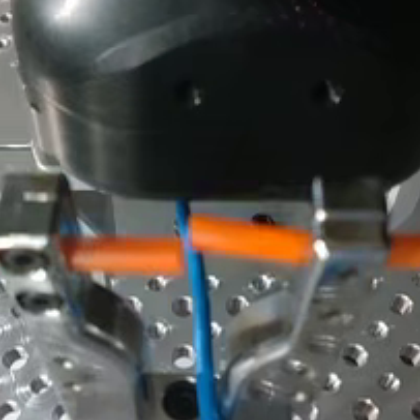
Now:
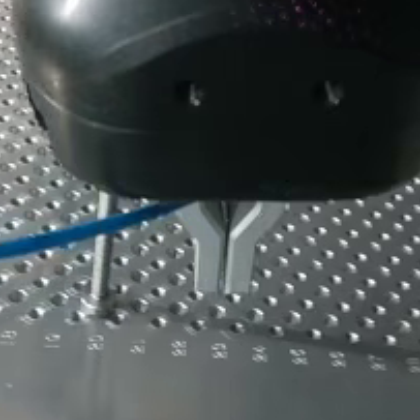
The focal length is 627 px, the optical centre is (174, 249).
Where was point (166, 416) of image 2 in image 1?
out of view
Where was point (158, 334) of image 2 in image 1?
out of view
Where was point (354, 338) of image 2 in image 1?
out of view
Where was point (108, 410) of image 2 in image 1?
out of view
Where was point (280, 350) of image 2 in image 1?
out of view
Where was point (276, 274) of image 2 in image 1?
out of view
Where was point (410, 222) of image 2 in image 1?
out of view
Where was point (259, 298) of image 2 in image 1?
out of view
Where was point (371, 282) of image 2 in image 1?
out of view
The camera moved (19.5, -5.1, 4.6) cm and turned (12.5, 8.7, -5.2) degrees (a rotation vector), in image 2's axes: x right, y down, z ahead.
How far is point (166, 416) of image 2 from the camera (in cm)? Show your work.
Match in image 1: out of view, so can't triangulate
Depth ≈ 27.4 cm
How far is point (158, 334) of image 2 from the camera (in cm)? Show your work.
Match in image 1: out of view, so can't triangulate
Depth ≈ 30.5 cm
